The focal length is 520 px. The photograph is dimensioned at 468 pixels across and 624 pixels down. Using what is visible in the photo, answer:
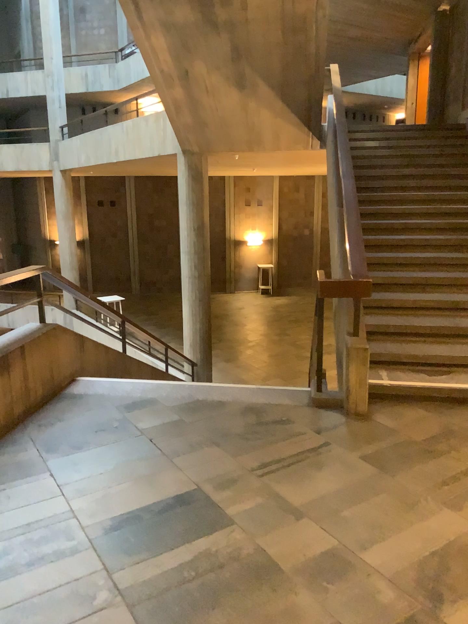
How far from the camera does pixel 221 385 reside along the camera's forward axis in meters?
4.14

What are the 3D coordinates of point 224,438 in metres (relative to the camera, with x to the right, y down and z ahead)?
(-0.05, 0.82, 3.19)

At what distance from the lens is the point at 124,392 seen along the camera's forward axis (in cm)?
392

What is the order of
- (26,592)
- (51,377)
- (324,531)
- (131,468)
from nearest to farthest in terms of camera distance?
(26,592), (324,531), (131,468), (51,377)

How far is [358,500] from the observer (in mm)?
2547

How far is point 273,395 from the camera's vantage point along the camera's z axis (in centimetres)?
389

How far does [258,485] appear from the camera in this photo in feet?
8.79

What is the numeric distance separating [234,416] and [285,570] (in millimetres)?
1491

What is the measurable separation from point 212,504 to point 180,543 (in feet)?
1.03

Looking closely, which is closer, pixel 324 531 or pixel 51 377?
pixel 324 531

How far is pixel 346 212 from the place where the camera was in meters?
4.03

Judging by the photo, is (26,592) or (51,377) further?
(51,377)

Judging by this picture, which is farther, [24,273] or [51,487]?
[24,273]

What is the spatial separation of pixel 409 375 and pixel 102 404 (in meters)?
2.27

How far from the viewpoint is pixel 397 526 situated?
2338 millimetres

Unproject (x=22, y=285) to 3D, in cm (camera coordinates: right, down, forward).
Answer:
(-148, -14, 364)

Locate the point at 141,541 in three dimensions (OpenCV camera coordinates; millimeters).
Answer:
(-396, 1021, 2240)

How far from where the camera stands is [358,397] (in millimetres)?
3455

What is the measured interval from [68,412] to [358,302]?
6.94 ft

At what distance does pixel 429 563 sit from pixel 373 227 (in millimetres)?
3451

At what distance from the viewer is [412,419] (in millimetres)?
3410

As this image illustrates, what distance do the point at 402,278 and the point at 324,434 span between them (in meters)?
2.11

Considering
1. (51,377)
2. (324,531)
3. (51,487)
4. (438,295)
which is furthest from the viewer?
(438,295)
